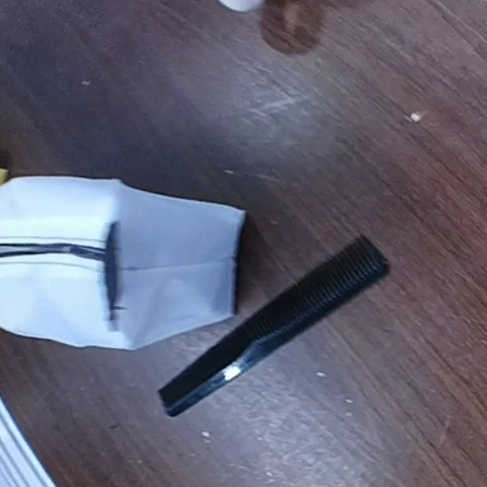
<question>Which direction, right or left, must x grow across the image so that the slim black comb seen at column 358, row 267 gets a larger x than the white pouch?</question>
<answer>Right</answer>
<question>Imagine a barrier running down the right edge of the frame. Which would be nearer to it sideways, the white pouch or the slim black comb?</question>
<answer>The slim black comb</answer>
